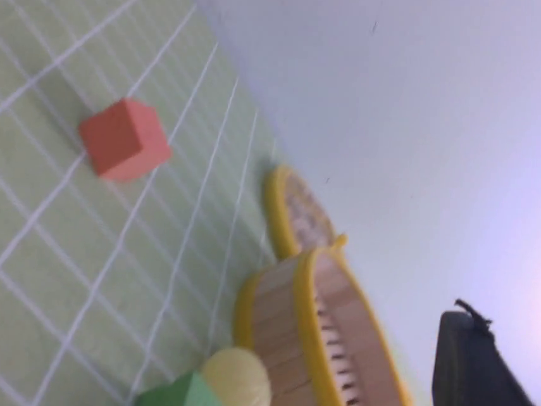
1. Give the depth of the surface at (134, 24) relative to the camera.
51.9 cm.
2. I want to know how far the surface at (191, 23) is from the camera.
68.4 cm.
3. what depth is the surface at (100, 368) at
28.6 cm.
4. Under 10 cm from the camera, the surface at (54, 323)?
No.
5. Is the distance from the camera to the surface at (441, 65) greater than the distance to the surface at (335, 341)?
Yes.
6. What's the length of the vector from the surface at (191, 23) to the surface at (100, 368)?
49.5 cm.
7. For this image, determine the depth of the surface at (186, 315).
38.1 cm.
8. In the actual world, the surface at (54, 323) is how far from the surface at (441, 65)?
63.5 cm.
